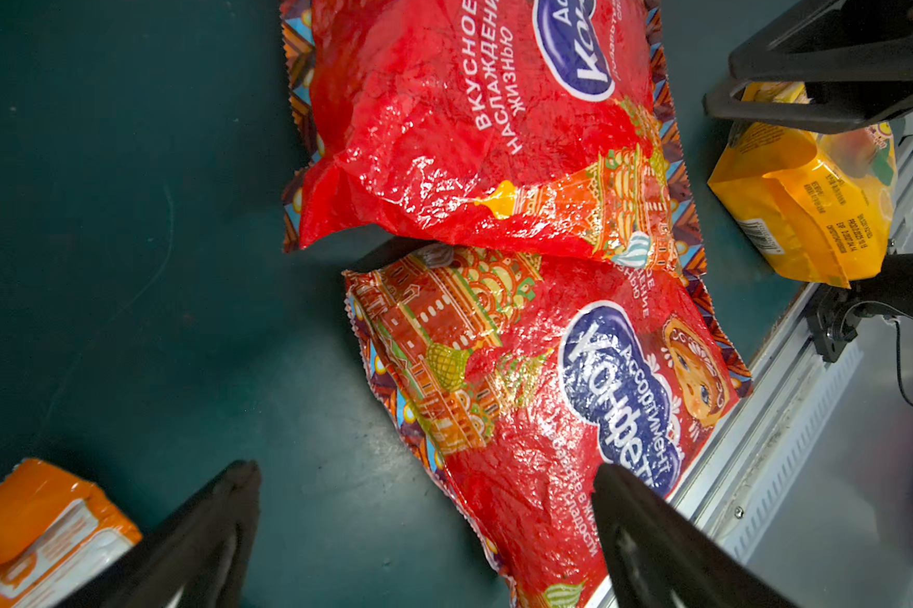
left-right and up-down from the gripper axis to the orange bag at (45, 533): left 140 millimetres, then down 45 millimetres
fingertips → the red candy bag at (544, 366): 92 millimetres
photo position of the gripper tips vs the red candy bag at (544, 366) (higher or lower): lower
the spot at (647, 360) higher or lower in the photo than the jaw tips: higher
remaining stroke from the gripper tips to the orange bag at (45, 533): 14 millimetres
